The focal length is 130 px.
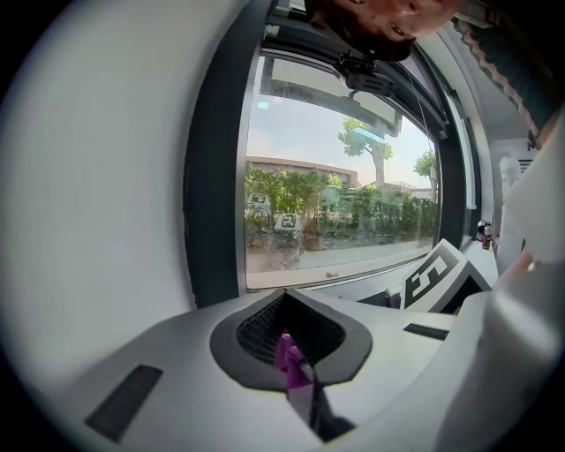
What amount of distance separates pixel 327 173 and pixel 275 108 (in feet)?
0.606

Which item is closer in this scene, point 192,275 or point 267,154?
point 192,275

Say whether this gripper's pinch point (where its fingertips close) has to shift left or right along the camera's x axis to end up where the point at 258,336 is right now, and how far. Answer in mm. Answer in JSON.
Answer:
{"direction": "left", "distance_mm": 23}

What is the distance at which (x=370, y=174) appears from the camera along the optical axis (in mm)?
308

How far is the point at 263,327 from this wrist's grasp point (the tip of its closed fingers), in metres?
0.045

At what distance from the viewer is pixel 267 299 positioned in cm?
8.6

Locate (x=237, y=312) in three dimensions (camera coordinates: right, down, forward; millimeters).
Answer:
(-27, 51, 67)

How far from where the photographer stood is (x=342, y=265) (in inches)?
12.34

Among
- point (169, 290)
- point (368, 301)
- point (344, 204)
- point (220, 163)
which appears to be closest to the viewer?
point (169, 290)

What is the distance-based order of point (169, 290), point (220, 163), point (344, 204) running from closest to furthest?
point (169, 290) → point (220, 163) → point (344, 204)

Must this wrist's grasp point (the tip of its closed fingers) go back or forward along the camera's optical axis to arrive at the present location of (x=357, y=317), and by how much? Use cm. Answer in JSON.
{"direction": "back", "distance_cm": 5.4}

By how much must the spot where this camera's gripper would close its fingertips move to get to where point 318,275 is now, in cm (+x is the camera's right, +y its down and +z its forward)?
(7.4, 6.6, 18.4)

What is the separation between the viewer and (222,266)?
0.101 meters

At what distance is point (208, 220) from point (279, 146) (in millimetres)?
226

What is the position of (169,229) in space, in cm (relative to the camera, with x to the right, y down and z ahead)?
(-7.5, 0.3, 7.3)

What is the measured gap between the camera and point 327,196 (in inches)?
11.32

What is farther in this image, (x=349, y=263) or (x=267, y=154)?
(x=349, y=263)

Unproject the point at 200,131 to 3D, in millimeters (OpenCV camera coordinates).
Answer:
(-64, -73, 82)

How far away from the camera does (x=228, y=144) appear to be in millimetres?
89

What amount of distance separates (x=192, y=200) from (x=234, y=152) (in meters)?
0.049

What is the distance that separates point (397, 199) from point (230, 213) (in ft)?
1.556

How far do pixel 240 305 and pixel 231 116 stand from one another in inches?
5.52

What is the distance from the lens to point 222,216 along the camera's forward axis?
97 mm

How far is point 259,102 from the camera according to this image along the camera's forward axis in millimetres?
223

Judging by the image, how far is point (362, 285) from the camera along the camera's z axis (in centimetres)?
26.1

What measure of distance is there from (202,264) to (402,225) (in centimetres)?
53.3

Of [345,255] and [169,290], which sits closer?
[169,290]
